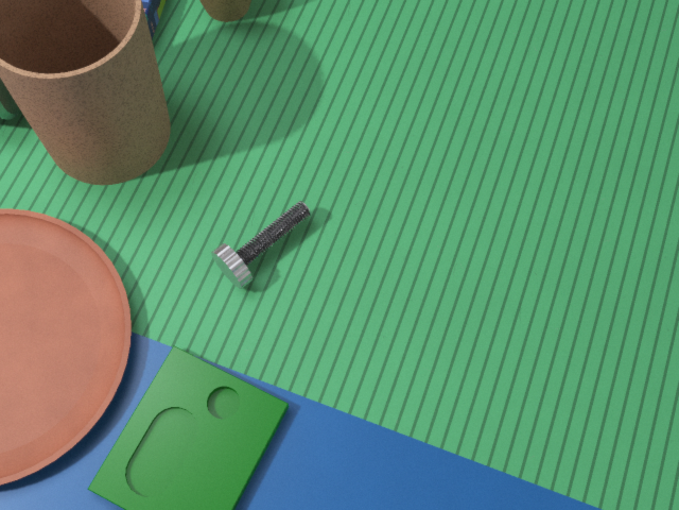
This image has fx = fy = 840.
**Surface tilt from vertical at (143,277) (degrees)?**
90

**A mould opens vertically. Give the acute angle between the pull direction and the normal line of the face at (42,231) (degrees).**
27

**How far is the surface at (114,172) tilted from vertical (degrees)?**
2

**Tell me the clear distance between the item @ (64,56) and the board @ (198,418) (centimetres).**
12.0

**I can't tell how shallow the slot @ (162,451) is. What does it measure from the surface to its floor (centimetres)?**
0.3

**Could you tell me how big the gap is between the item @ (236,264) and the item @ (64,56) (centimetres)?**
8.0

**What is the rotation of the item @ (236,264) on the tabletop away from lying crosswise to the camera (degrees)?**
42

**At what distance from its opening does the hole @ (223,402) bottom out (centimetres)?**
0.6

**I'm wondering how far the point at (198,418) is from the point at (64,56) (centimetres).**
24.8

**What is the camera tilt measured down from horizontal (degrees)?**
67

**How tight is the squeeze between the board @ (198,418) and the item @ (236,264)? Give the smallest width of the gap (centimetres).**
4.9

